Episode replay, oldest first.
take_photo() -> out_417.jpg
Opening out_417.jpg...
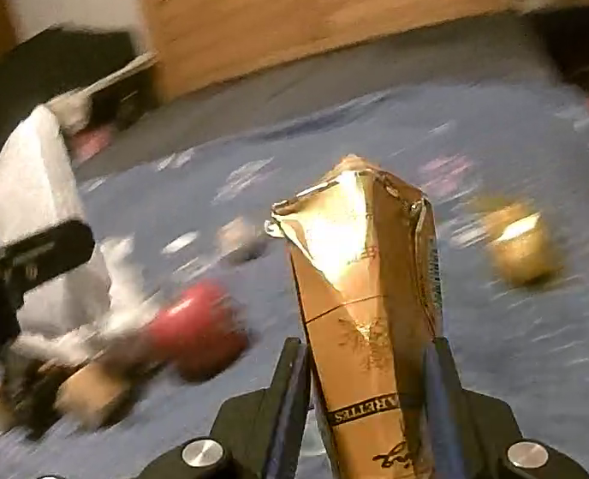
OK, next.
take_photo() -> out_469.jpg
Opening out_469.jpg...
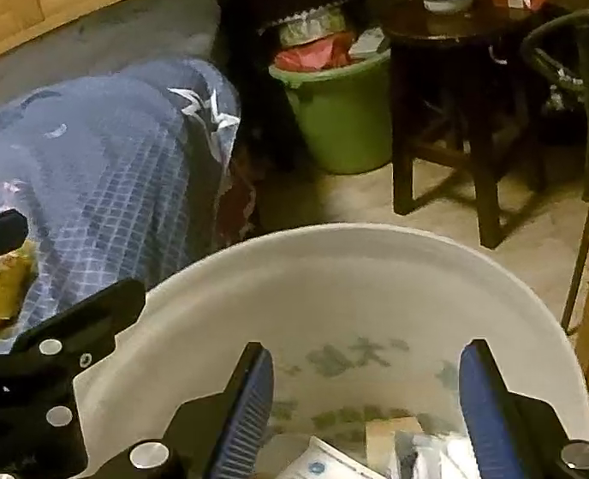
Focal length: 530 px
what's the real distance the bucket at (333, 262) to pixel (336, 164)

I get 1069 mm.

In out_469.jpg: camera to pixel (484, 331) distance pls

265 mm.

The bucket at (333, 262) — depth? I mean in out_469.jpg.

The bucket at (333, 262) sits about 305 mm away.

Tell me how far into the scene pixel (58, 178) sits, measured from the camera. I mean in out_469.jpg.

539 mm.

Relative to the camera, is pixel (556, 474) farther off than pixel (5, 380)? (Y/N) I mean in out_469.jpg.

N

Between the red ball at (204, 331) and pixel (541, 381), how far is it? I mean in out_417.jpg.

That's roughly 256 mm.

